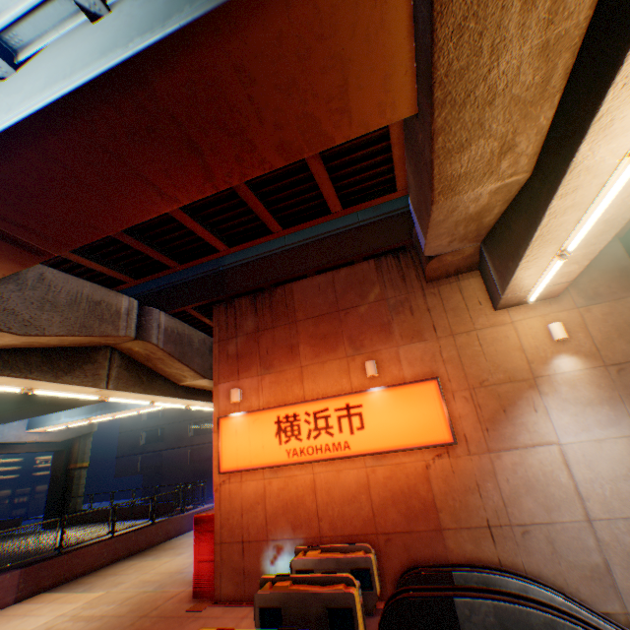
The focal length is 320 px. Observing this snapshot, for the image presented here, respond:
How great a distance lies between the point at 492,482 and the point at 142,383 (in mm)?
12058

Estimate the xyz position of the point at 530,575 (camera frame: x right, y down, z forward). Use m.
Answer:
(4.52, 5.47, 6.62)

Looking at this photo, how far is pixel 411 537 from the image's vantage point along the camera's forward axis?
750 centimetres

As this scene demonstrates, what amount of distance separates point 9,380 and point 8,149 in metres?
7.35

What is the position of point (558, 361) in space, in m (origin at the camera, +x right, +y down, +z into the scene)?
(5.94, 1.14, 7.68)

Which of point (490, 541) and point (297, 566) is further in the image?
point (297, 566)

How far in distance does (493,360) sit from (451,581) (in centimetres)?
499

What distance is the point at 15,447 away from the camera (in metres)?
25.8

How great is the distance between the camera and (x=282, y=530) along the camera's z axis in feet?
27.9

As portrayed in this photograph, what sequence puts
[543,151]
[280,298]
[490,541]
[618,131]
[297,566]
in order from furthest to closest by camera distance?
[280,298]
[297,566]
[490,541]
[543,151]
[618,131]

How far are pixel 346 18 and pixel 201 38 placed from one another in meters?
1.60

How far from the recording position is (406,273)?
973 centimetres

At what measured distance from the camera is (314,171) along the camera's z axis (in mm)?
6973

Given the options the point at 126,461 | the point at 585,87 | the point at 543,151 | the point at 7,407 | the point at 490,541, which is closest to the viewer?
the point at 585,87

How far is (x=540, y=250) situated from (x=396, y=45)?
4252mm

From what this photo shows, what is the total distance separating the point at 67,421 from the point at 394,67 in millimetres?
31007

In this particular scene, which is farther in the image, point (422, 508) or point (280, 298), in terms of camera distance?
point (280, 298)

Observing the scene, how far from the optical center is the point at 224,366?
10797 millimetres

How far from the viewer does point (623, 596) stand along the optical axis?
6098 millimetres

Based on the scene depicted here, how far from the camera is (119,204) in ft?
17.6

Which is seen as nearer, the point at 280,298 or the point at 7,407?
the point at 280,298

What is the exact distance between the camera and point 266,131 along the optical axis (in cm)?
450

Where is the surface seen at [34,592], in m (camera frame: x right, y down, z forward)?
(-9.67, 9.57, 10.88)
